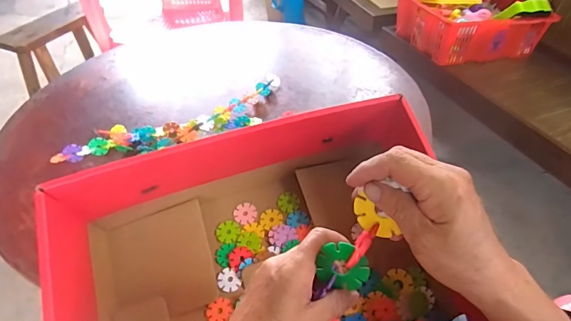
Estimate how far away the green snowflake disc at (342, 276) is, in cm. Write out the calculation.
Edges: (315, 268), (370, 268)
True span ≈ 4.3 cm
Span in the image = 370 - 315 = 55 px
Focal length ≈ 410 px
Distance = focal length × true span / span in the image = 410 × 4.3 / 55 = 32.1 cm
